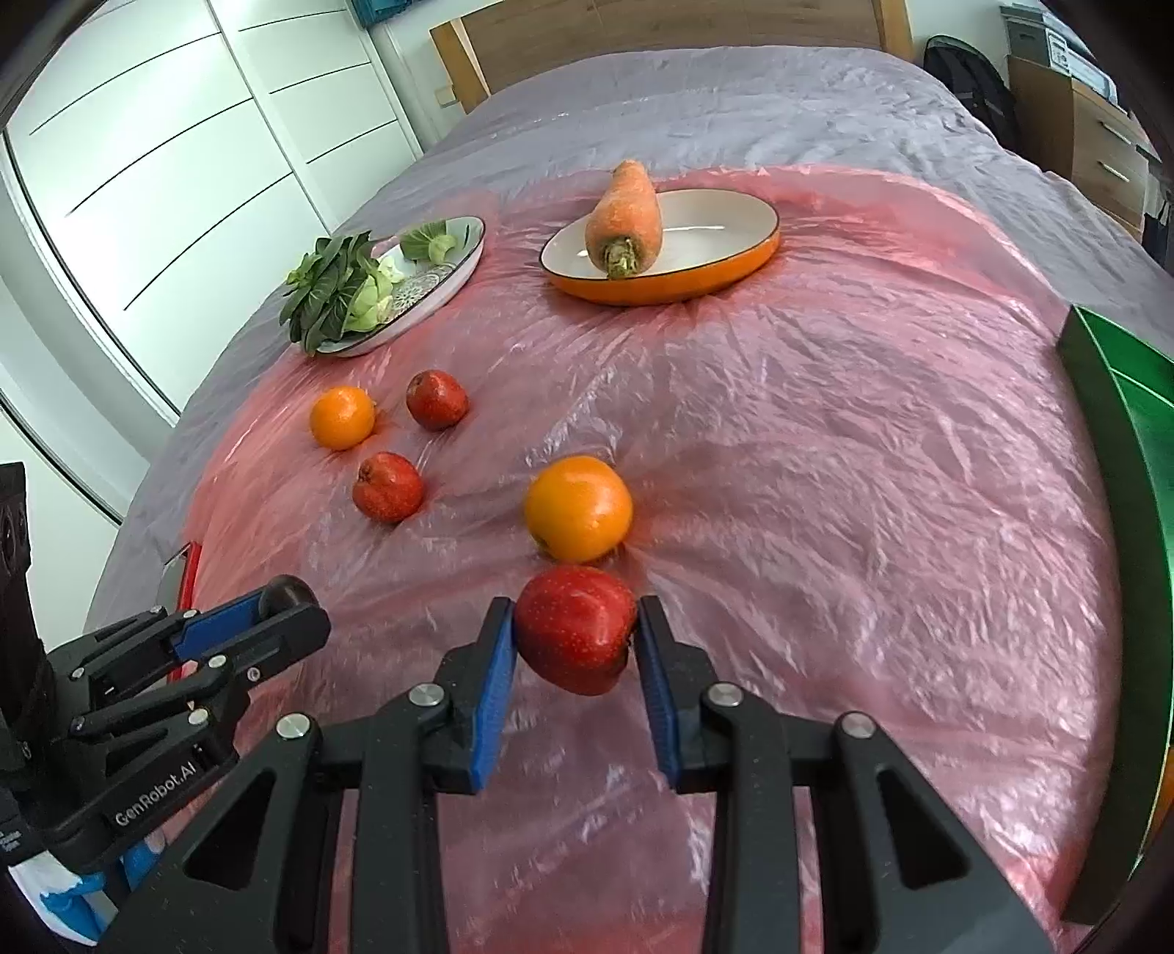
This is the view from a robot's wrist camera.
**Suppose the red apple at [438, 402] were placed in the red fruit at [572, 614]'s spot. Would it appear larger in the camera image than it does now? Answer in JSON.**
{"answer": "yes"}

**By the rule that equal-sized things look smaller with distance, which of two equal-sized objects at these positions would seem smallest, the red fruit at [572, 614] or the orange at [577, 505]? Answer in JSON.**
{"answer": "the orange"}

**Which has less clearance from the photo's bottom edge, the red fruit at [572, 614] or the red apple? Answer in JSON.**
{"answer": "the red fruit"}

